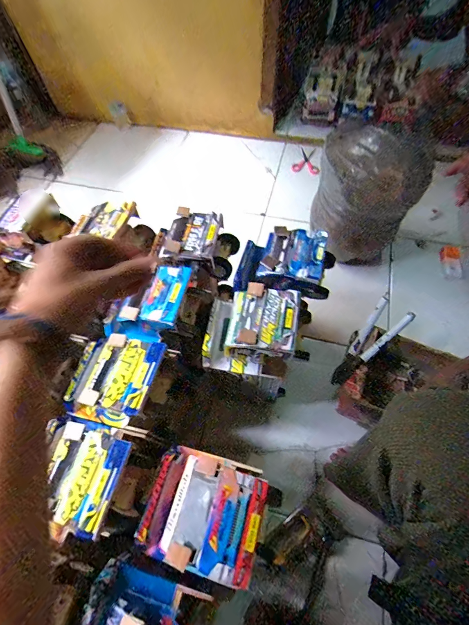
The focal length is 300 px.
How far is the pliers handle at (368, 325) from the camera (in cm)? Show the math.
Endpoints: (387, 292), (351, 355)
True size ≈ 14.7 cm
Apparent size = sqrt((387 - 351)^2 + (355 - 292)^2) = 73 px
Distance from the camera = focal length * true size / apparent size = 300 * 14.7 / 73 = 60.4 cm
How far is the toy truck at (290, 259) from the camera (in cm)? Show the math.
Endpoints: (238, 264), (334, 264)
True size ≈ 17.2 cm
Apparent size = 334 - 238 = 96 px
Distance from the camera = focal length * true size / apparent size = 300 * 17.2 / 96 = 53.8 cm
